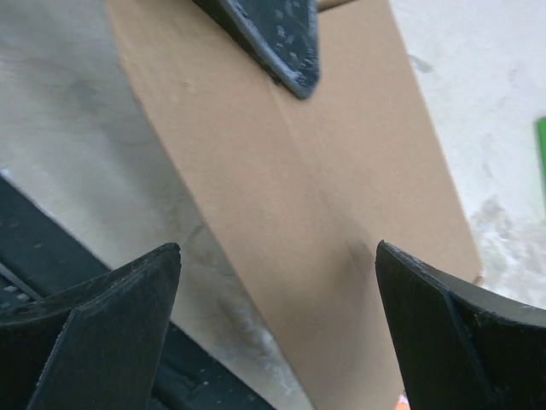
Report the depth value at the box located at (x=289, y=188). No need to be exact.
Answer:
Roughly 13 cm
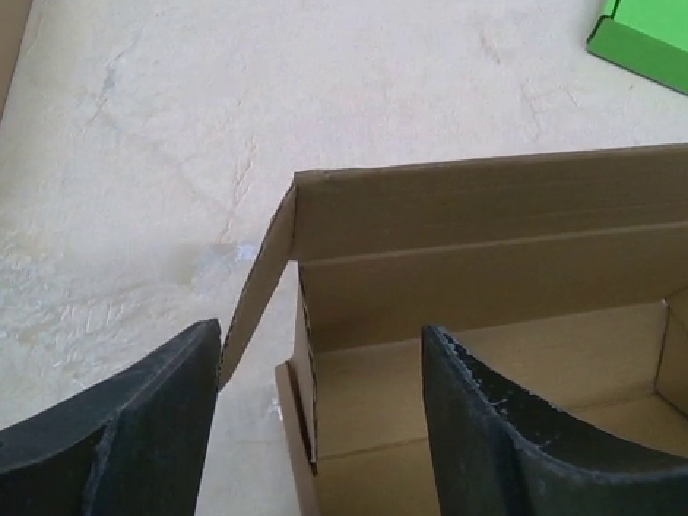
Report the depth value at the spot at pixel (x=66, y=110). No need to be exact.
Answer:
Roughly 31 cm
